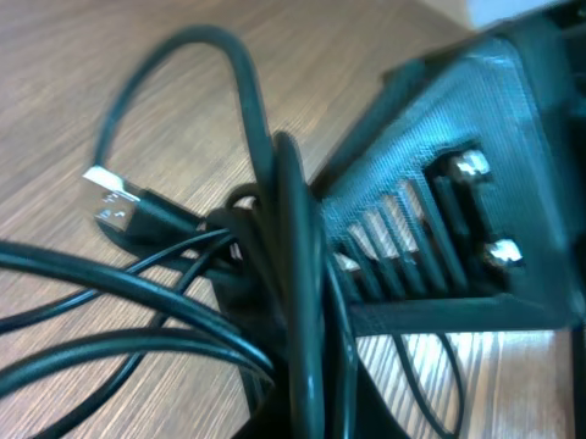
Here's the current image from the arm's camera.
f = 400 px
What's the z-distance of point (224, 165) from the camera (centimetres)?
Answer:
38.2 cm
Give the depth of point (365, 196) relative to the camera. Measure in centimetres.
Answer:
8.4 cm
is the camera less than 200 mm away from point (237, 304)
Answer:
yes
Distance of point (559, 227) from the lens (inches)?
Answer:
3.0 in
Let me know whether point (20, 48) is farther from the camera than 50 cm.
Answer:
no
